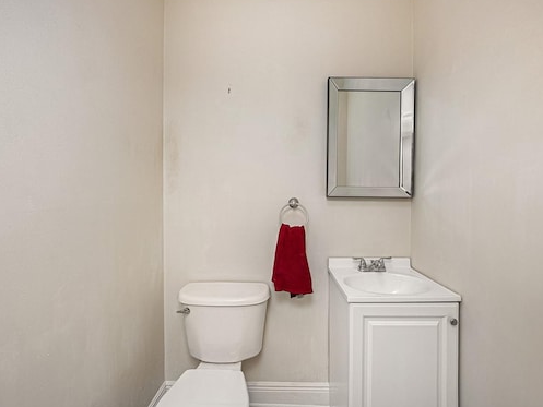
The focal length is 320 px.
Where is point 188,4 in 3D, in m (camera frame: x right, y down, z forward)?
(-0.47, -1.12, 1.82)

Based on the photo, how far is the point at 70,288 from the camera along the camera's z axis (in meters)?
1.05

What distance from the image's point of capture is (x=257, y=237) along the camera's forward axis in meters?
1.85

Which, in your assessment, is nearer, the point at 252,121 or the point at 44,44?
the point at 44,44

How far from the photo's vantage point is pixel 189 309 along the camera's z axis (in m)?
1.65

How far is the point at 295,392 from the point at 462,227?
4.21 feet

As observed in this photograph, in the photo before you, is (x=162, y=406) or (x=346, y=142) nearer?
(x=162, y=406)

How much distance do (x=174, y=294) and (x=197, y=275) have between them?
0.17m

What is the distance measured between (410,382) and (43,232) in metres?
1.41

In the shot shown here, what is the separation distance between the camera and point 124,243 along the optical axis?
139cm

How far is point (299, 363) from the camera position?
1.85 metres

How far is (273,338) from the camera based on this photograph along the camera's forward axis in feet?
6.10

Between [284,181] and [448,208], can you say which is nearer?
[448,208]

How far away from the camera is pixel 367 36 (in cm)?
180

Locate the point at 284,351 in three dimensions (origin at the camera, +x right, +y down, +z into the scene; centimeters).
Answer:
(8, 85, 186)

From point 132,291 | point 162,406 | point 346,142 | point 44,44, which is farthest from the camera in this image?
point 346,142

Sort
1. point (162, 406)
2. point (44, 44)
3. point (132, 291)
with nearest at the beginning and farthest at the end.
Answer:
point (44, 44), point (162, 406), point (132, 291)

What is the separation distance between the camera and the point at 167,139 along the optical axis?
6.03 feet

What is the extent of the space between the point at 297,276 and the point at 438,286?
660mm

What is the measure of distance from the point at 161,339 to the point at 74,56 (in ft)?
4.83

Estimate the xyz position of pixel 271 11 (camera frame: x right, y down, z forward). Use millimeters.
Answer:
(1, -1077, 1806)

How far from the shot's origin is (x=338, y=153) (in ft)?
5.82

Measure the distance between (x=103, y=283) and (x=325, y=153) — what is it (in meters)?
1.25
